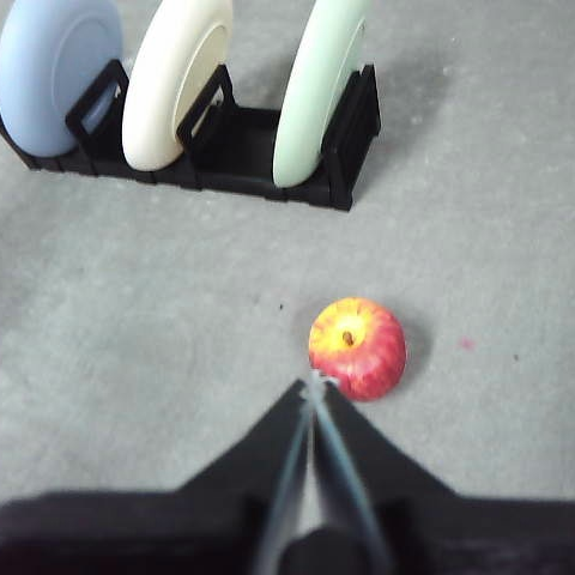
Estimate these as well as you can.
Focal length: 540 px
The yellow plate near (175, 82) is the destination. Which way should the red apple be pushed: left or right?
left
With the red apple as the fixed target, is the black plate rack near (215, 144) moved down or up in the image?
down
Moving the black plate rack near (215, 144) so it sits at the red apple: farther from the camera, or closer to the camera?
closer
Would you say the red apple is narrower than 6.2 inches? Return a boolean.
true
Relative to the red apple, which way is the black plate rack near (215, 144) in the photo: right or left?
left
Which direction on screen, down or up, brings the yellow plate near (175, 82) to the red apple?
down
